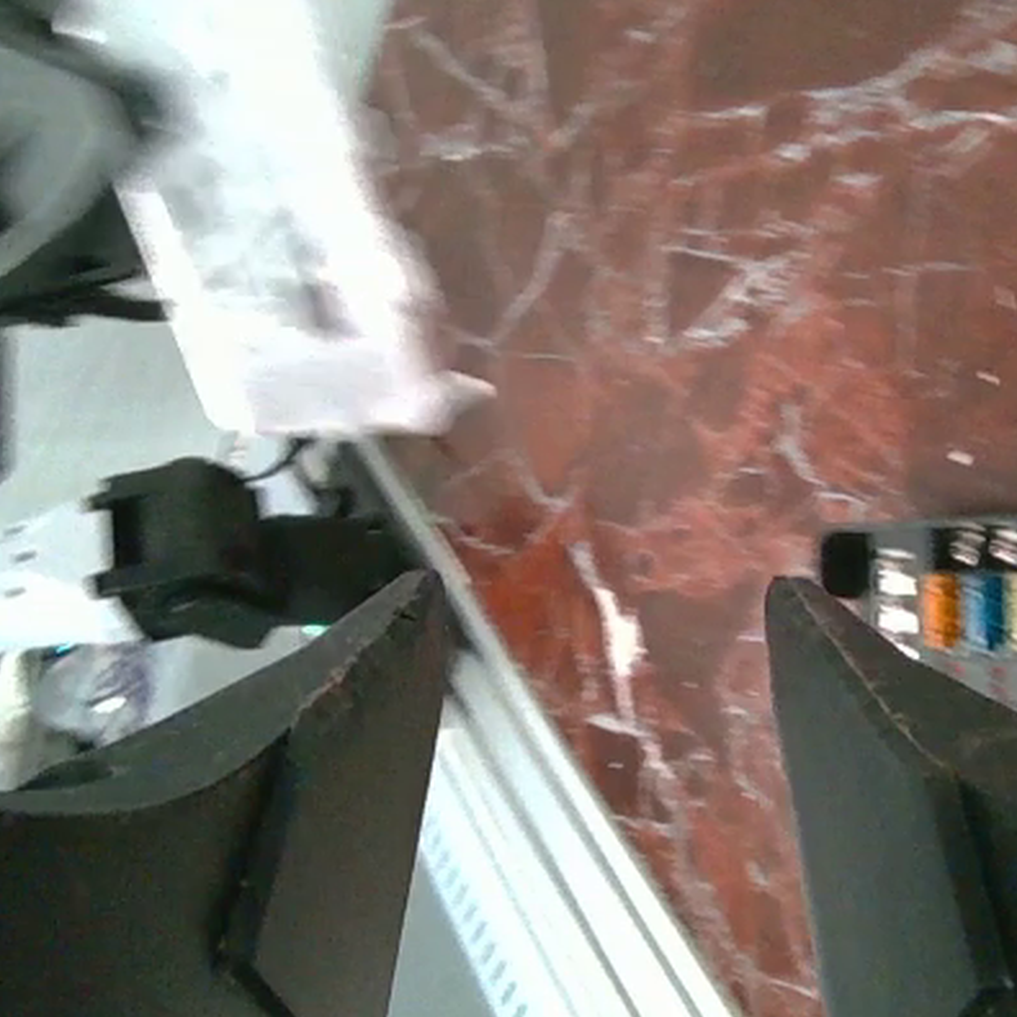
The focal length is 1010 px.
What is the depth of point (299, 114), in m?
0.169
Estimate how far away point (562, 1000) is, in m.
0.426
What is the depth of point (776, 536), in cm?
35.4
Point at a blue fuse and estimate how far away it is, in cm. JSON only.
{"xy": [984, 588], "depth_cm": 25.6}
